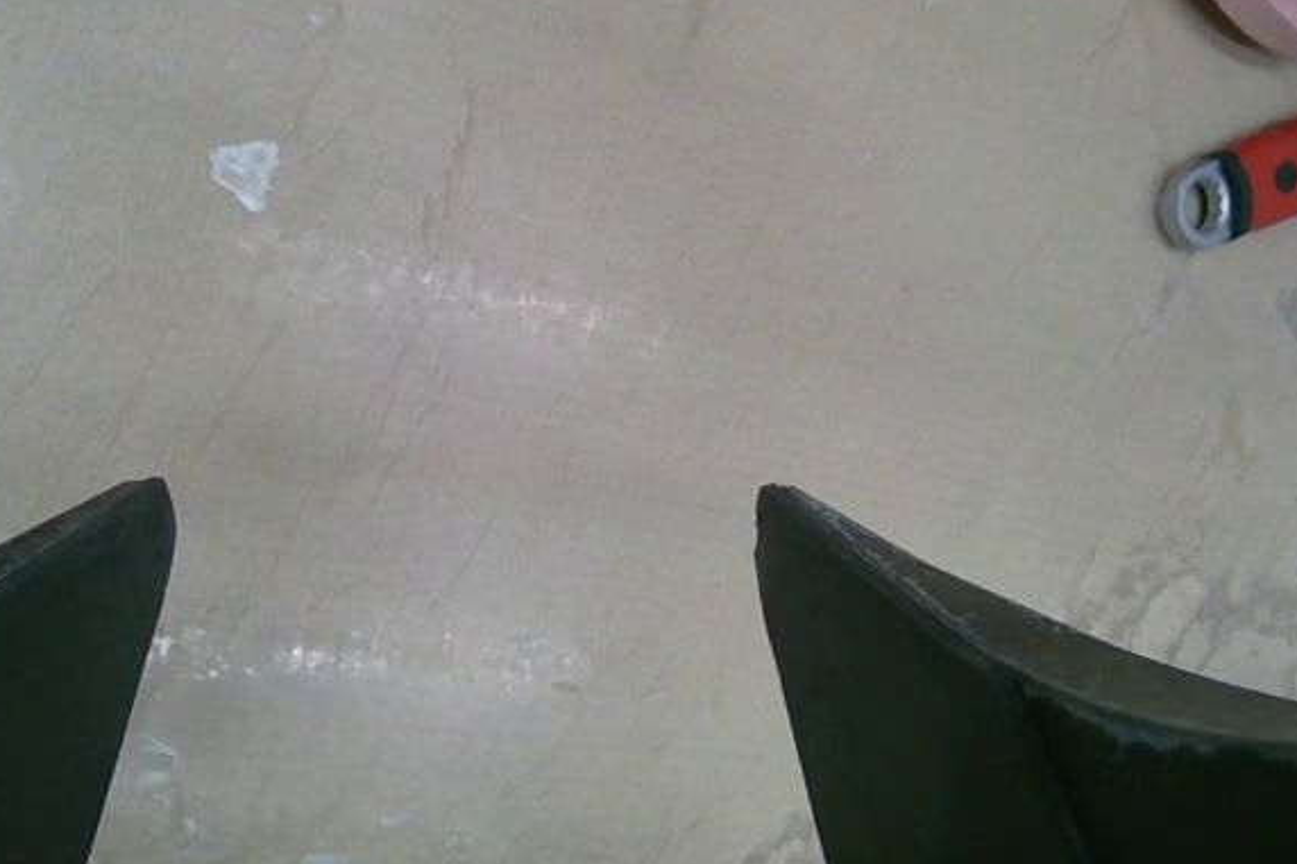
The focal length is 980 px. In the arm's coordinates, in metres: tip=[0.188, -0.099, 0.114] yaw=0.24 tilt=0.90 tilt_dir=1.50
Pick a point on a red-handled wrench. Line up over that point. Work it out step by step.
Red-handled wrench: at (1293, 166)
Where the gripper would land: (324, 437)
Offset right in the picture ≈ 0.362 m
Offset up in the picture ≈ 0.094 m
Picture right, in the arm's axes = (cos(yaw), sin(yaw)) = (cos(0.24), sin(0.24)) = (0.971, 0.238)
Picture up, in the arm's axes = (-sin(yaw), cos(yaw)) = (-0.238, 0.971)
Move = offset right × picture right + offset up × picture up = 0.362 × (0.971, 0.238) + 0.094 × (-0.238, 0.971) = (0.329, 0.177) m
Target = tip + move = (0.188, -0.099) + (0.329, 0.177) = (0.517, 0.078) m
Length of the move = √(0.329² + 0.177²) = 0.374 m
Lined up already (within 0.02 m)? 0.374 ≥ 0.02, so no
